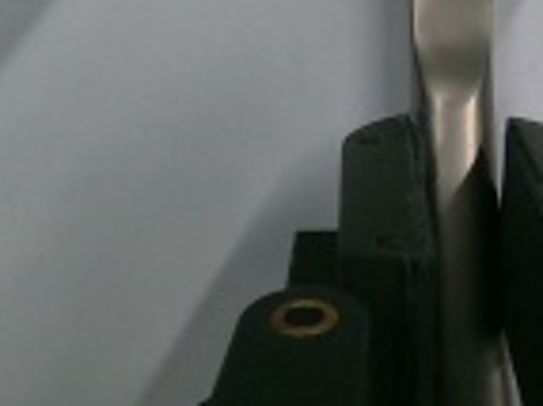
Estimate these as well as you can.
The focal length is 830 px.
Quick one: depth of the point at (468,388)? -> About 89mm
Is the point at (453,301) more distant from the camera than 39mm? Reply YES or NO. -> YES
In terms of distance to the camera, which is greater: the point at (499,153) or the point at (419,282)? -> The point at (499,153)
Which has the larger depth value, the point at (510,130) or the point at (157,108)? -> The point at (157,108)
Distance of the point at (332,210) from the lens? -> About 117mm
